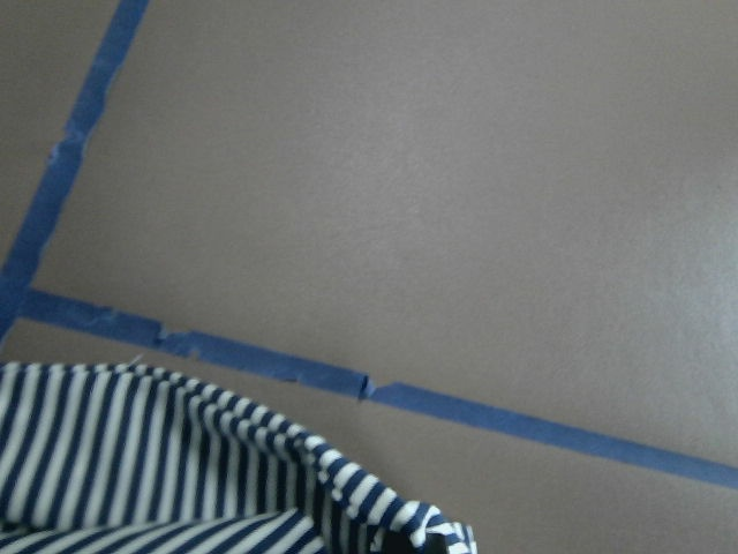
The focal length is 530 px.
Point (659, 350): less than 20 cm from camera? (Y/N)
N
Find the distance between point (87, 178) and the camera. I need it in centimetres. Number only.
19.2
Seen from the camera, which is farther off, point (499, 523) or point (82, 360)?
point (499, 523)
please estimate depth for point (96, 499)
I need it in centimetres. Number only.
16.1
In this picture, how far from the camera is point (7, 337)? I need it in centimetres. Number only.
17.1
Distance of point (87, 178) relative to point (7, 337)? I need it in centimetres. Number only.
6.1
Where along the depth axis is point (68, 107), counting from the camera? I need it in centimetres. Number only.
19.6
